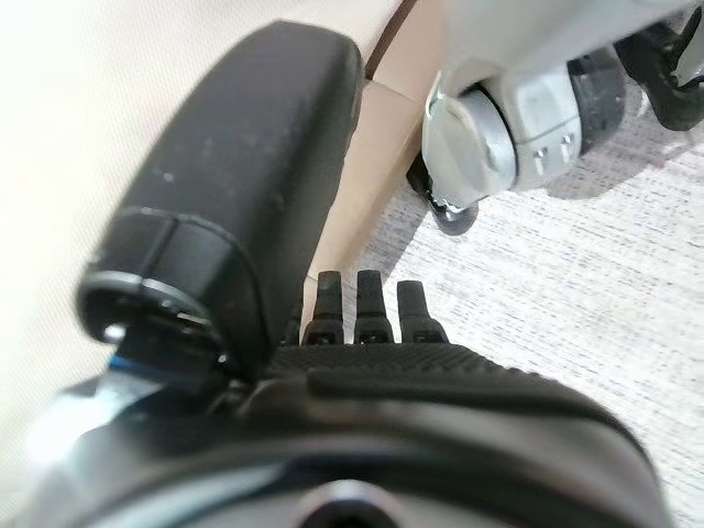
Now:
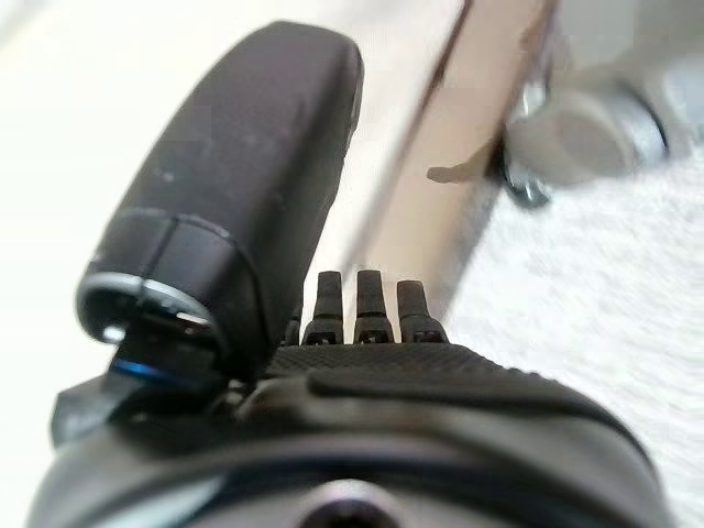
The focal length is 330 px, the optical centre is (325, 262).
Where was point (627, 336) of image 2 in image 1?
[516, 357]
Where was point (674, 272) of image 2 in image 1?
[565, 305]
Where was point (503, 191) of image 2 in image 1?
[431, 207]
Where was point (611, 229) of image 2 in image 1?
[516, 257]
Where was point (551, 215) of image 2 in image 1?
[469, 235]
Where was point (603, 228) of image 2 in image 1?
[510, 255]
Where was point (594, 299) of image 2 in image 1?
[493, 319]
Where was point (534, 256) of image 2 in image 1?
[448, 271]
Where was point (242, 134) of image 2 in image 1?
on the gripper
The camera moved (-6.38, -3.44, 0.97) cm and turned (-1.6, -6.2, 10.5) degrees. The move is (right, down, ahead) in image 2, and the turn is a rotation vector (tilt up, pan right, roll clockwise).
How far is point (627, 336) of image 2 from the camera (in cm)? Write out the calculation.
In image 1: (516, 357)
Lens distortion: small
Without the rotation = (516, 357) rotated by (1.6, 6.2, -10.5) degrees = (580, 312)
Parallax in x = 580 − 627 = -47 px
Pixels from centre = 580 − 325 = 255 px
Depth = (focal length × move right − pixels from centre × move ahead) ÷ parallax = (330 × (-6.38) − 255 × 0.97) ÷ (-47) = (-2105.4 − 247.35) ÷ (-47) = -2352.75 ÷ (-47) = 50.1 cm
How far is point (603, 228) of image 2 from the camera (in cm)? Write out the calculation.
In image 1: (510, 255)
Lens distortion: small
Without the rotation = (510, 255) rotated by (1.6, 6.2, -10.5) degrees = (555, 205)
Parallax in x = 555 − 603 = -48 px
Pixels from centre = 555 − 325 = 230 px
Depth = (focal length × move right − pixels from centre × move ahead) ÷ parallax = (330 × (-6.38) − 230 × 0.97) ÷ (-48) = (-2105.4 − 223.1) ÷ (-48) = -2328.5 ÷ (-48) = 48.5 cm
